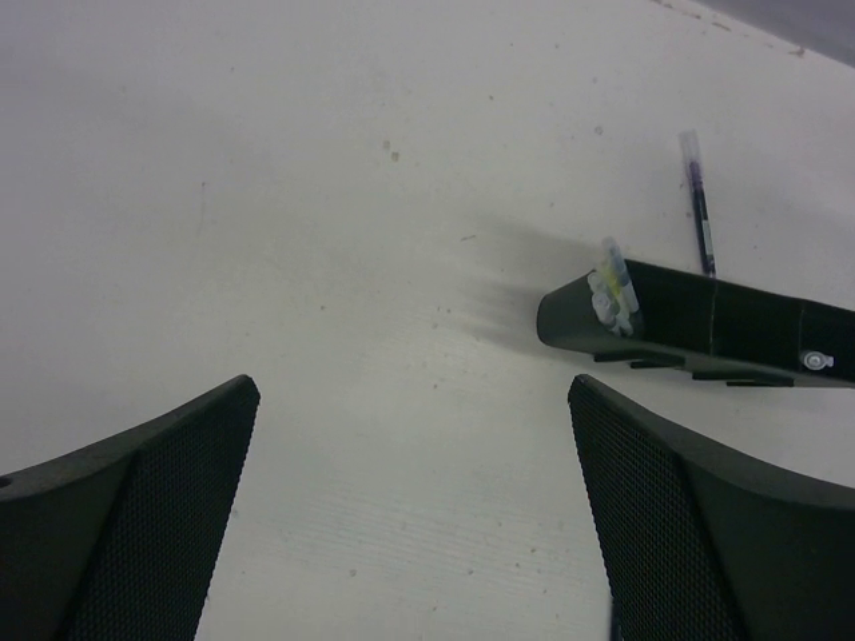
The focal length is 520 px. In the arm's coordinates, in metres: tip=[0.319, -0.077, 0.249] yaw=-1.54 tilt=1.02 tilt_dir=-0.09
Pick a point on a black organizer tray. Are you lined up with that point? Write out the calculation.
Black organizer tray: at (719, 330)
Spot straight below the gripper: (357, 412)
Offset right in the picture ≈ 0.231 m
Offset up in the picture ≈ 0.053 m
Picture right, in the arm's axes = (cos(yaw), sin(yaw)) = (cos(-1.54), sin(-1.54)) = (0.031, -1.000)
Picture up, in the arm's axes = (-sin(yaw), cos(yaw)) = (1.000, 0.031)
Move = offset right × picture right + offset up × picture up = 0.231 × (0.031, -1.000) + 0.053 × (1.000, 0.031) = (0.060, -0.229) m
Goal = tip + move = (0.319, -0.077) + (0.060, -0.229) = (0.379, -0.306) m
Distance to move = √(0.060² + (-0.229)²) = 0.237 m
Lined up (within 0.02 m)? 0.237 ≥ 0.02, so no
